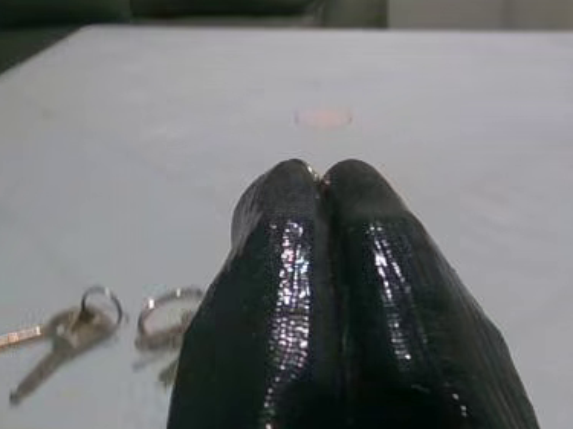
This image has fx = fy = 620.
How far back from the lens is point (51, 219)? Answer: 398 millimetres
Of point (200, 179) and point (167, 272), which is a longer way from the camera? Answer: Point (200, 179)
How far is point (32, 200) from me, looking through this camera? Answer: 423 millimetres
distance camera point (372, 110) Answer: 569 millimetres
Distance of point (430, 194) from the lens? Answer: 417 millimetres
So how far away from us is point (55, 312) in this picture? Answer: 311 millimetres
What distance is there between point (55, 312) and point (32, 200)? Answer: 140 millimetres
